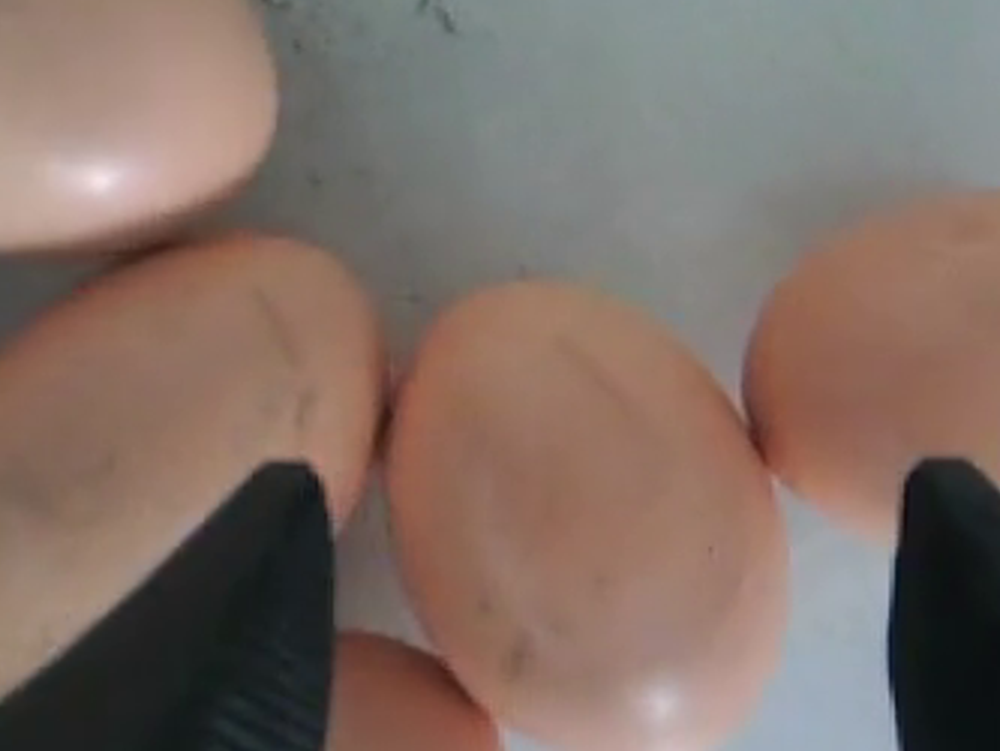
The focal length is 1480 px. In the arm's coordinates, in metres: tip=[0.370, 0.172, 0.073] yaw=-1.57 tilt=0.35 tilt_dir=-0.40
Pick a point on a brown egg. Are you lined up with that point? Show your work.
Brown egg: pixel (578, 569)
Where the gripper would land: (569, 459)
Gap right in the image: about 0.001 m
Gap up in the image: about -0.012 m
Image right, in the arm's axes = (cos(yaw), sin(yaw)) = (cos(-1.57), sin(-1.57)) = (0.001, -1.000)
Image up, in the arm's axes = (-sin(yaw), cos(yaw)) = (1.000, 0.001)
Move = gap right * image right + gap up * image up = 0.001 * (0.001, -1.000) + (-0.012) * (1.000, 0.001) = (-0.012, -0.001) m
New position = tip + move = (0.370, 0.172) + (-0.012, -0.001) = (0.358, 0.171) m
Distance to move = sqrt((-0.012)^2 + (-0.001)^2) = 0.012 m
Lined up (within 0.02 m)? 0.012 < 0.02, so yes
